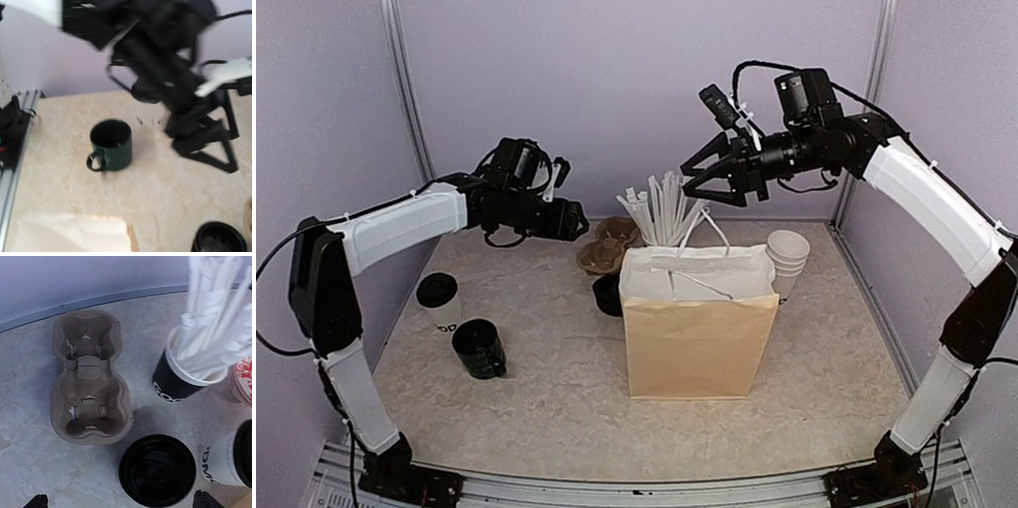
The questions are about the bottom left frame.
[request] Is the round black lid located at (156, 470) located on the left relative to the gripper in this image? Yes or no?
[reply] No
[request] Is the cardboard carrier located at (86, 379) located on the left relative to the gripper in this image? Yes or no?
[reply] Yes
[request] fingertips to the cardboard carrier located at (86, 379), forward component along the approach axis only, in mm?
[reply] Roughly 215 millimetres
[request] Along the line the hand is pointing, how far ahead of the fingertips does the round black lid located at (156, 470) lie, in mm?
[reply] Roughly 126 millimetres
